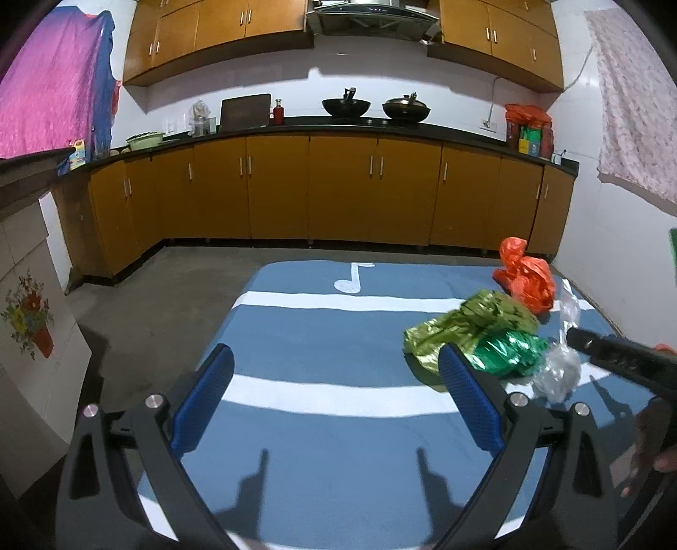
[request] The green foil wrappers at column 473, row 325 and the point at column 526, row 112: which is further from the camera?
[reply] point at column 526, row 112
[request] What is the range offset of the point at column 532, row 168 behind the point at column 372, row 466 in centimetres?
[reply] 112.2
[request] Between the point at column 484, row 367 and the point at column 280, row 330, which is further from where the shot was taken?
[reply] point at column 280, row 330
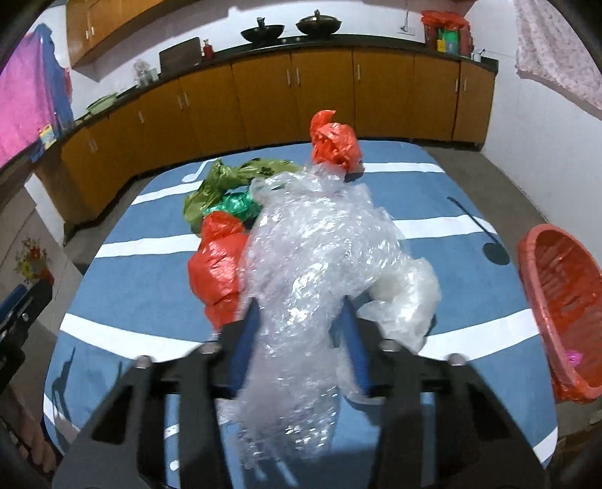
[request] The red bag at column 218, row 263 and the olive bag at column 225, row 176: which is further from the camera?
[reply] olive bag
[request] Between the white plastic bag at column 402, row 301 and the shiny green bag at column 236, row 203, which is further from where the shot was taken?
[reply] shiny green bag
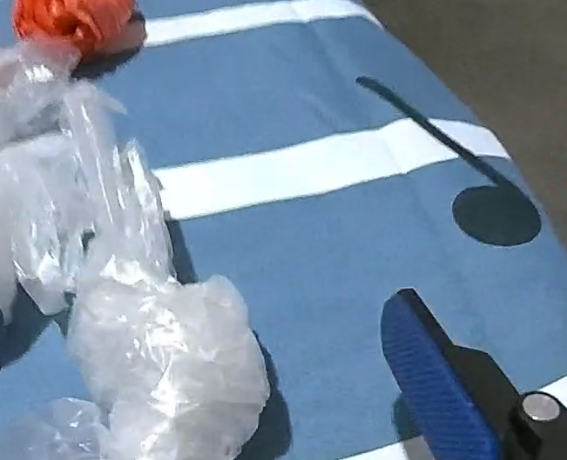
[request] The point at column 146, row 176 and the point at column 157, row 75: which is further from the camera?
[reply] point at column 157, row 75
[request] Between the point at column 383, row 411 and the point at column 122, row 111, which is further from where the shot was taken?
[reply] point at column 122, row 111
